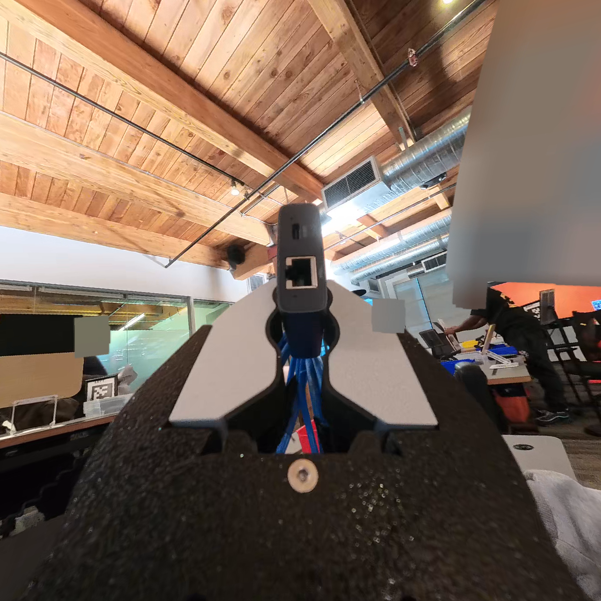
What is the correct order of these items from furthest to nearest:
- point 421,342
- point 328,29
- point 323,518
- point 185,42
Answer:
point 421,342 → point 185,42 → point 328,29 → point 323,518

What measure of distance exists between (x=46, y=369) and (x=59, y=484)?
0.563 m

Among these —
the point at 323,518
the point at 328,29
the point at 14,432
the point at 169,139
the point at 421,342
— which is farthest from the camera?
the point at 421,342

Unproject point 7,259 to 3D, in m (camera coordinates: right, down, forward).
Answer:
(-3.318, -0.458, 2.851)

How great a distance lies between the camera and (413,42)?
7.132 feet

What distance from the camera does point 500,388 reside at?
1.884 m

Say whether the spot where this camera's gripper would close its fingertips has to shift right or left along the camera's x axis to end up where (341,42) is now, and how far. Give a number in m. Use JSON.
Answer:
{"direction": "right", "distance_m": 0.285}

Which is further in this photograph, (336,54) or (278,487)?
(336,54)

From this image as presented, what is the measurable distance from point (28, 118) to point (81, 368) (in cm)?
246.5

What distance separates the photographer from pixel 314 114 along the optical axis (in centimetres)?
266.3

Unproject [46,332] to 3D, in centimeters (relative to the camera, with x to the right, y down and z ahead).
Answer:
(-127.2, 15.9, 126.4)

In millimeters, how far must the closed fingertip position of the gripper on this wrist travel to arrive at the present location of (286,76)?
2924

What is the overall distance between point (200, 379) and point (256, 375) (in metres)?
0.016

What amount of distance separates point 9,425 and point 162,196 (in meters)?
2.583

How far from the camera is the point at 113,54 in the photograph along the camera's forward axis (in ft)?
5.608

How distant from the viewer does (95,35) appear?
164.1 cm

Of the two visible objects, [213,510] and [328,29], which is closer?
[213,510]

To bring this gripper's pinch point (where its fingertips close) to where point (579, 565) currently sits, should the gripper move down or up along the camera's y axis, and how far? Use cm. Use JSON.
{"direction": "down", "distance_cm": 25.3}

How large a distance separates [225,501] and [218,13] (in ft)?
9.138

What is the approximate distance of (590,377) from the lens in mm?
2531

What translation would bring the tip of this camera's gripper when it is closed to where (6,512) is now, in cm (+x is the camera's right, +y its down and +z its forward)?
(-139.2, 101.1, 104.8)

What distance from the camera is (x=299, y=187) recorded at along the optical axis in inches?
125.71

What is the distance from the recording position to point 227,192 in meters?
3.575

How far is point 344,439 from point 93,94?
3.253 metres

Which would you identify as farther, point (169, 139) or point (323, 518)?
point (169, 139)

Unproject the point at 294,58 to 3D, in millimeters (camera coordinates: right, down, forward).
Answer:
(-55, -2060, 2146)

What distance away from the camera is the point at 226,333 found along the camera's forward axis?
0.090 meters
